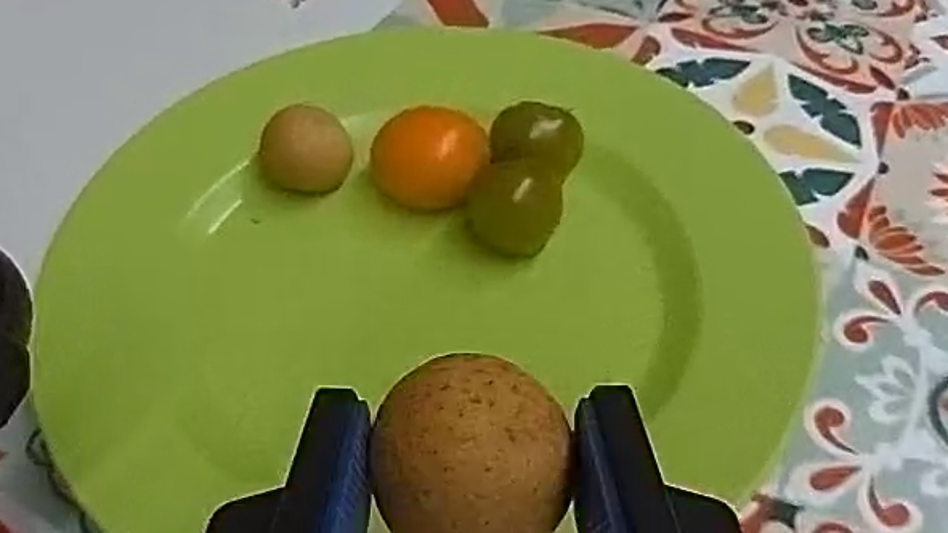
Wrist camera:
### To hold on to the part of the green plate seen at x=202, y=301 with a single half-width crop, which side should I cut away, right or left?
Right

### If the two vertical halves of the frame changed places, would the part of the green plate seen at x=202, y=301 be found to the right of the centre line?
Yes

